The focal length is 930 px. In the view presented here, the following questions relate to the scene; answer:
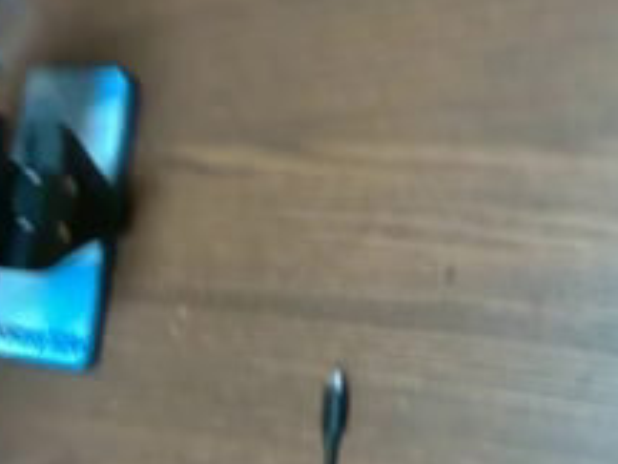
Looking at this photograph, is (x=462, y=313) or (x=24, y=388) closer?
(x=462, y=313)

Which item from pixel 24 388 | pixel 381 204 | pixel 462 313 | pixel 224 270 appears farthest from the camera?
pixel 24 388

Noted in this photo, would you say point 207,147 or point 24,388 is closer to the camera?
point 207,147

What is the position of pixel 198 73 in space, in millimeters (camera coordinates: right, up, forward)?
(-53, 80, 502)

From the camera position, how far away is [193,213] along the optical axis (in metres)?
0.489

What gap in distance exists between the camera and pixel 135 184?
1.680ft

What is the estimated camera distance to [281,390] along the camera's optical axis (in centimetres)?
44.6

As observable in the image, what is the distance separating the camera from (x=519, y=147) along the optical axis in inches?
15.86

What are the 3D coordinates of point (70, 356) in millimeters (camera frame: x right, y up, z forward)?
(-121, -66, 505)

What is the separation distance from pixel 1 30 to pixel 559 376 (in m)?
0.295

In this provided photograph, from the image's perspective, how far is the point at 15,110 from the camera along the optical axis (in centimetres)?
56.6

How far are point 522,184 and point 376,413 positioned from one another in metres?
0.122

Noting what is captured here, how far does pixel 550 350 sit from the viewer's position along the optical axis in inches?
14.96

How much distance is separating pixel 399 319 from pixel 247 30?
0.172 meters

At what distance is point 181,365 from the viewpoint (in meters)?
0.478

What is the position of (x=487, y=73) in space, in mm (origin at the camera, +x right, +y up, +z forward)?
(81, 71, 417)

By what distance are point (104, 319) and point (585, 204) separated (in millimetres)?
261

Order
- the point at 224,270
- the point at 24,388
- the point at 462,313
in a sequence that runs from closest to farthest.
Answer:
the point at 462,313, the point at 224,270, the point at 24,388

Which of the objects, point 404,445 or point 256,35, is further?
point 256,35

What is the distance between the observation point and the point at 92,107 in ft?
1.717

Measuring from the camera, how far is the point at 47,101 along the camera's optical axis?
1.783 feet

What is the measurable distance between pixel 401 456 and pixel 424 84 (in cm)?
17.0
